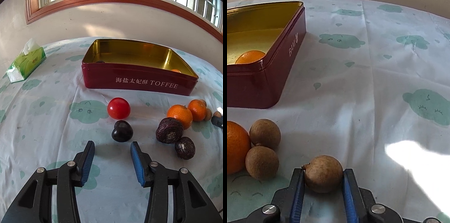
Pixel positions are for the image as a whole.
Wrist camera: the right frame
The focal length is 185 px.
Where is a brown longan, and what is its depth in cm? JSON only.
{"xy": [323, 173], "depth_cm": 10.8}
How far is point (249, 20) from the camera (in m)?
0.256
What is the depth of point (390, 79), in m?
0.188
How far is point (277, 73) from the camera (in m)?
0.160
